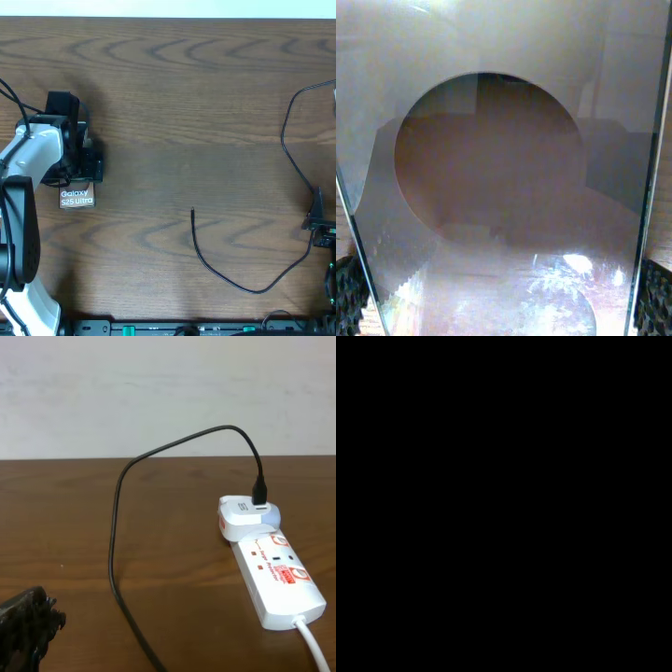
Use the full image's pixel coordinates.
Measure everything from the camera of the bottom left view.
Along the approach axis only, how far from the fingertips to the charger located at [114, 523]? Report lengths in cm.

28.6 centimetres

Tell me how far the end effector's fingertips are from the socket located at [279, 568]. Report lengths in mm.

242 millimetres

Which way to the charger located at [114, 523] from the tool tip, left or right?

left

